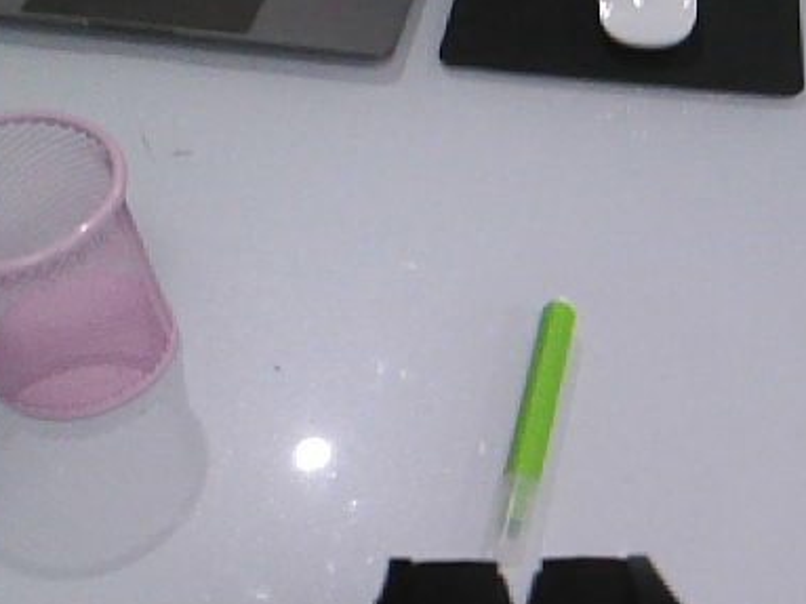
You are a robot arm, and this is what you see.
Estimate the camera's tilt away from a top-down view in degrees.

41°

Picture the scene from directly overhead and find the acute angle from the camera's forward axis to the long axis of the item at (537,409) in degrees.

20°

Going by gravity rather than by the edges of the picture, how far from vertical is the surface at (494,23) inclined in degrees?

89°

